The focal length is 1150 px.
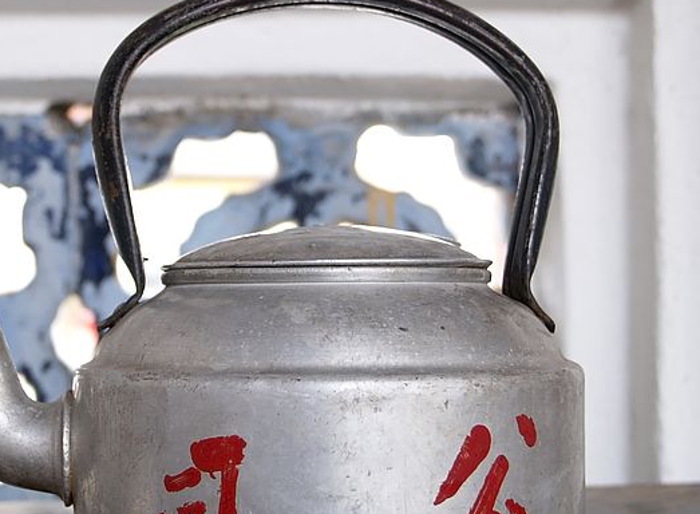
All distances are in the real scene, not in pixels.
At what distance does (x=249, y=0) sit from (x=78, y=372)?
0.80 feet

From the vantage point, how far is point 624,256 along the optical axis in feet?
5.14

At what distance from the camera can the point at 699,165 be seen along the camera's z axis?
1461mm

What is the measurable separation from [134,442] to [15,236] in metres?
1.02

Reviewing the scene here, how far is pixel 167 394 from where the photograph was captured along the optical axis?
0.61 m

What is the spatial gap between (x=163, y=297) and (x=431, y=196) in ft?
3.30

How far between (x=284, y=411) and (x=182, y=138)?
106cm

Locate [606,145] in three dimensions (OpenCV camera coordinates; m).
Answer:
(0.34, -0.15, 1.57)

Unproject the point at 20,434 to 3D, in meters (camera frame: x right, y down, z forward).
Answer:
(-0.20, 0.11, 0.69)

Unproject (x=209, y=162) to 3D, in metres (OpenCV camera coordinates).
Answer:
(-0.20, -0.13, 1.61)

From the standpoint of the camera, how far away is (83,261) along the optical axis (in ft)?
5.15

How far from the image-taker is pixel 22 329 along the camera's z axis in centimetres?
156

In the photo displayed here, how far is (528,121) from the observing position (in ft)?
2.44

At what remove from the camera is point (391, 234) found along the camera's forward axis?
2.24 feet

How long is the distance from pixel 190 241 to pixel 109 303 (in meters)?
0.14

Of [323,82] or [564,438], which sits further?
[323,82]

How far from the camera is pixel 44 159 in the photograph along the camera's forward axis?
61.9 inches

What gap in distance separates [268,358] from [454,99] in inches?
43.0

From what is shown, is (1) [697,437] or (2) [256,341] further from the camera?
(1) [697,437]

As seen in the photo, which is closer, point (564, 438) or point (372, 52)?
point (564, 438)

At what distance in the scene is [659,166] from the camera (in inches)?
57.5
